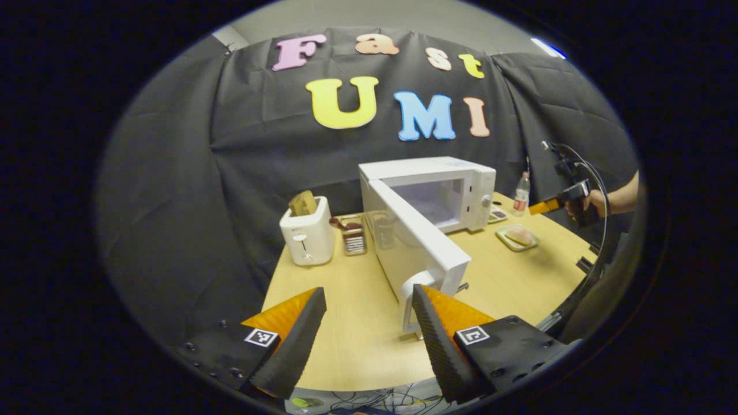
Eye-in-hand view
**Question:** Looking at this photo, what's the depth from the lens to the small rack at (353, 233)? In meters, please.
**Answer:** 0.588

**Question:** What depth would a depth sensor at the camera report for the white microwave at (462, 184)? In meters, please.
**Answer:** 0.577

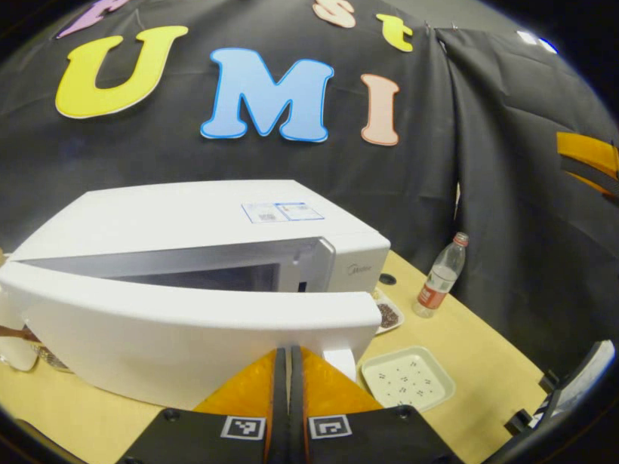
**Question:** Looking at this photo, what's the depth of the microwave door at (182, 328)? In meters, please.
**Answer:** 0.108

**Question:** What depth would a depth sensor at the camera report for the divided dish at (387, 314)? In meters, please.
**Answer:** 0.500

